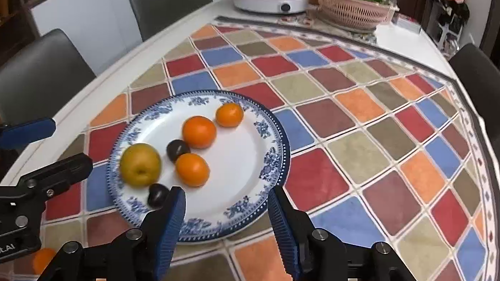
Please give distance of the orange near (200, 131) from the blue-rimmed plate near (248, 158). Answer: 62 mm
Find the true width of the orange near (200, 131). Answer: 39 mm
